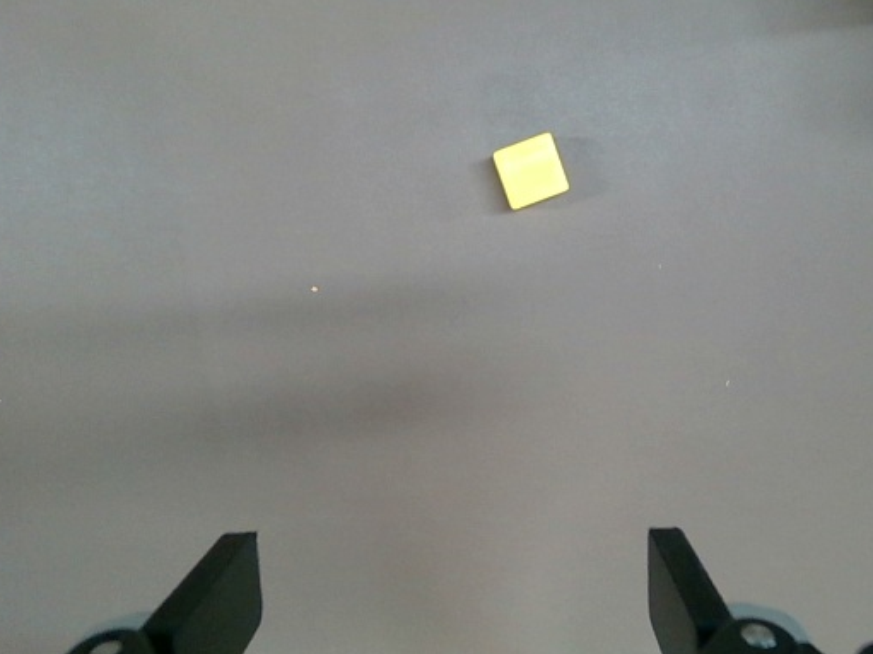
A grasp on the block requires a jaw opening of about 51 mm.
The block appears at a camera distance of 539 mm.
